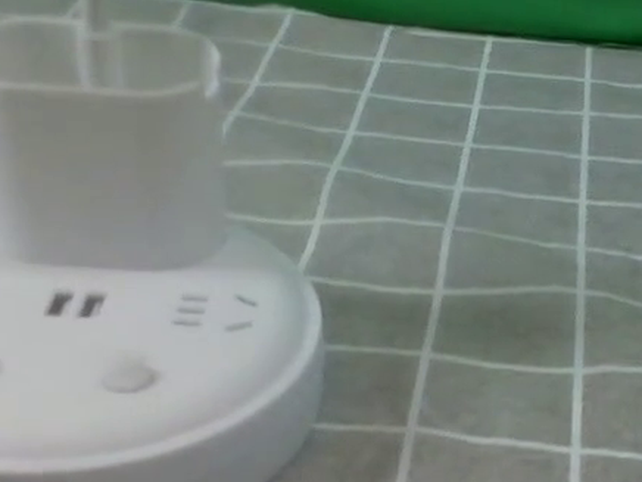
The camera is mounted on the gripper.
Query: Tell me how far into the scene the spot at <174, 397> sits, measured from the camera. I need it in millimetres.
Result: Roughly 351 mm.
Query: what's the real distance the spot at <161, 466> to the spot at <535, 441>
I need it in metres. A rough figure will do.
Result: Looks like 0.11 m.
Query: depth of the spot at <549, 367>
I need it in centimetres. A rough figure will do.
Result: The depth is 41 cm.
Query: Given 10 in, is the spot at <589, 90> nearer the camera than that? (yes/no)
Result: No.
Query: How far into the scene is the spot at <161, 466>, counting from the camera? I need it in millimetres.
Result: I'd estimate 338 mm.
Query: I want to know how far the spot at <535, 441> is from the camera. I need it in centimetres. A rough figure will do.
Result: Estimated at 38 cm.
